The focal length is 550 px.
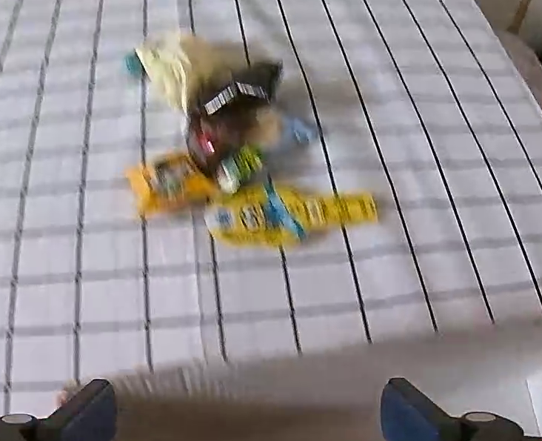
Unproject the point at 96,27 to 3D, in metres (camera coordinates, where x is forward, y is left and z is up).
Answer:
(0.511, 0.171, 0.195)

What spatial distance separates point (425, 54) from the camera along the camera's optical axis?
0.522m

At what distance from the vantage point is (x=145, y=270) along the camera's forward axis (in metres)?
0.369

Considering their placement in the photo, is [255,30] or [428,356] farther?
[255,30]

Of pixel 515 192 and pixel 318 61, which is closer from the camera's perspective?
pixel 515 192

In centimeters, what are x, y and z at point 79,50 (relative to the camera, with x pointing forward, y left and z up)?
(49.1, 18.0, 16.5)

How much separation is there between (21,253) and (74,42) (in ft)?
0.773

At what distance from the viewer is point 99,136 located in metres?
0.432

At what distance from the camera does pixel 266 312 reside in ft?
1.181

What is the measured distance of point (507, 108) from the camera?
490 millimetres

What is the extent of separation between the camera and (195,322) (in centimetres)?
35.2

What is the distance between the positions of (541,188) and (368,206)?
0.168m

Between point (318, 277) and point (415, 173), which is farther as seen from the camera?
point (415, 173)

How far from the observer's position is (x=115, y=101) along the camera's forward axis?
0.455 metres

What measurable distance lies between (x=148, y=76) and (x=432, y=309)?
308mm

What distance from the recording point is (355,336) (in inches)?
14.00

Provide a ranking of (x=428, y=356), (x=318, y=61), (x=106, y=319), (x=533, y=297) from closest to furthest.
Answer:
(x=428, y=356) → (x=106, y=319) → (x=533, y=297) → (x=318, y=61)

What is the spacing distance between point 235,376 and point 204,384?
1.5 centimetres

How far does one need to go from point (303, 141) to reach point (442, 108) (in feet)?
0.463

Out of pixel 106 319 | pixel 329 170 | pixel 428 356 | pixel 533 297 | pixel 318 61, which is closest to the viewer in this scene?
pixel 428 356

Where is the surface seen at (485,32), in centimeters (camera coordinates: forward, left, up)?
(55.7, -23.6, 20.9)

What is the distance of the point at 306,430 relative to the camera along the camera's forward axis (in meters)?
0.313

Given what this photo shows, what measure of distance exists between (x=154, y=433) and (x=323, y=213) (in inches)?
7.67
